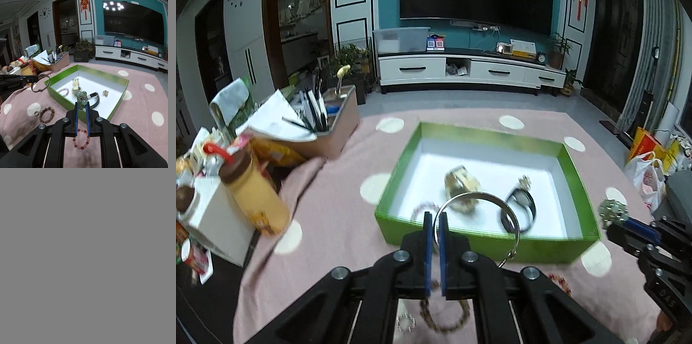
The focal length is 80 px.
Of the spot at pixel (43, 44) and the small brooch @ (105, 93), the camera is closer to the small brooch @ (105, 93).
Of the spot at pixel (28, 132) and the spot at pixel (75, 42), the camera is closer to the spot at pixel (28, 132).
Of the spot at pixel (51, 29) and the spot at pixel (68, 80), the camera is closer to the spot at pixel (68, 80).
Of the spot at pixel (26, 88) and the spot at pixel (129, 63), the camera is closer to the spot at pixel (26, 88).
